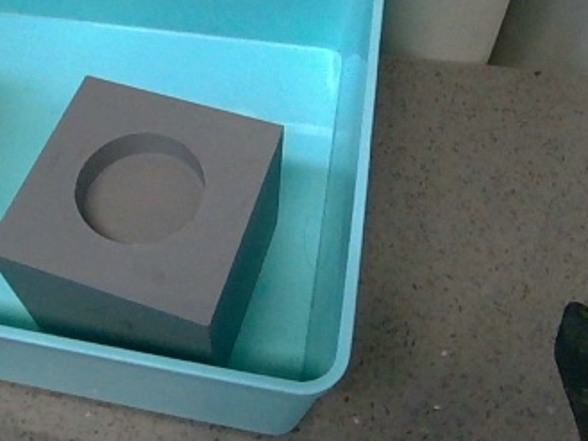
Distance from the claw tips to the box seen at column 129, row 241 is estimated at 7 inches.
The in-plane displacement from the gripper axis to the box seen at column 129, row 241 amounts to 1 inch to the left and 4 inches down.
